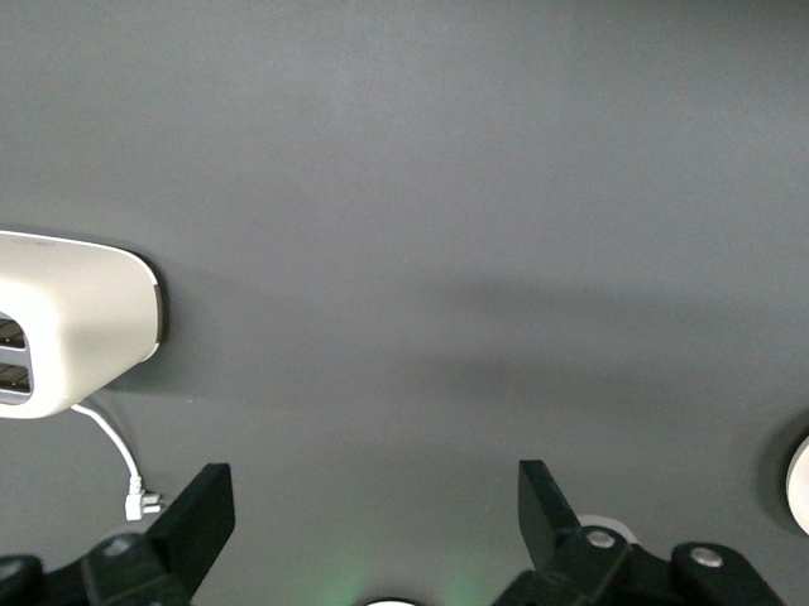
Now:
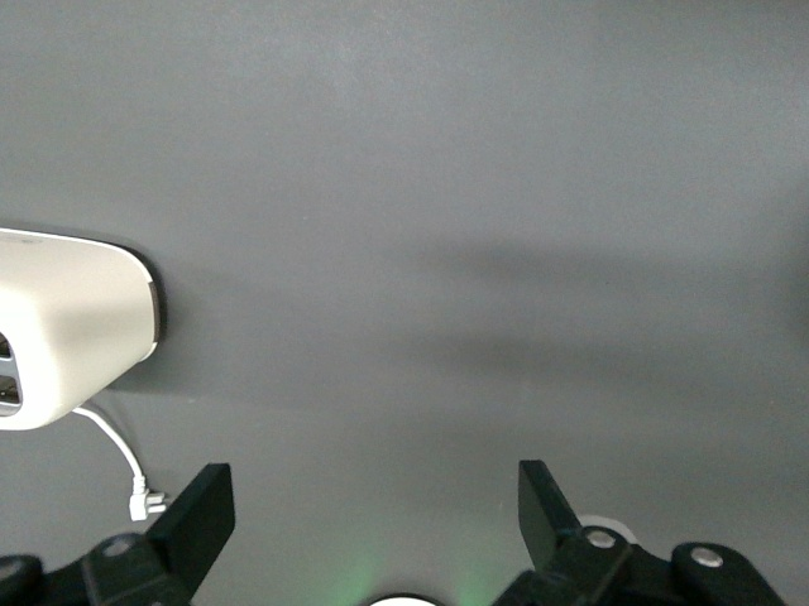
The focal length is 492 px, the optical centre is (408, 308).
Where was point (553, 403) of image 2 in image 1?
[536, 406]
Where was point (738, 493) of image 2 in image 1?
[716, 496]
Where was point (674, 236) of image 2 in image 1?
[648, 247]
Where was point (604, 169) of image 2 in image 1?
[582, 184]
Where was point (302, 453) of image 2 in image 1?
[296, 454]
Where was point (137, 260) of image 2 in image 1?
[143, 264]
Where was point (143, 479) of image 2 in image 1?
[139, 479]
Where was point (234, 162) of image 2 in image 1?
[238, 173]
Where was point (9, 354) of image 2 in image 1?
[24, 345]
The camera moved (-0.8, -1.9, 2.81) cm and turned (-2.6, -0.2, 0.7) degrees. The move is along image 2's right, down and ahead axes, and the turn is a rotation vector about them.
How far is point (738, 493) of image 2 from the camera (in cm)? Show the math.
Same point in image 1: (716, 496)
Lens distortion: small
Without the rotation = (716, 496) rotated by (2.6, 0.2, -0.7) degrees = (716, 468)
Parallax in y = 468 − 493 = -25 px
Pixels from centre = 468 − 308 = 160 px
Depth = (focal length × move down − pixels from centre × move ahead) / parallax = (492 × (-1.9) − 160 × 2.81) / (-25) = (-934.8 − 449.6) / (-25) = -1384.4 / (-25) = 55.4 cm
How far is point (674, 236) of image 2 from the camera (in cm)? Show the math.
Same point in image 1: (648, 247)
Lens distortion: small
Without the rotation = (648, 247) rotated by (2.6, 0.2, -0.7) degrees = (651, 221)
Parallax in x = 651 − 674 = -23 px
Pixels from centre = 651 − 408 = 243 px
Depth = (focal length × move right − pixels from centre × move ahead) / parallax = (492 × (-0.8) − 243 × 2.81) / (-23) = (-393.6 − 682.83) / (-23) = -1076.43 / (-23) = 46.8 cm
